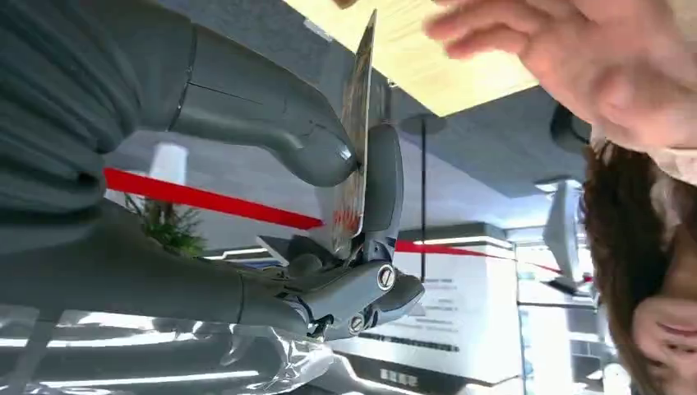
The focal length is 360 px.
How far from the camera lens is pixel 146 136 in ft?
9.03

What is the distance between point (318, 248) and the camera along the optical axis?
1.13 metres

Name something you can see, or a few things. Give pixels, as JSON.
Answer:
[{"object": "thin card", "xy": [360, 147]}]

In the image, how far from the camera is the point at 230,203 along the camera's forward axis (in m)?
1.01
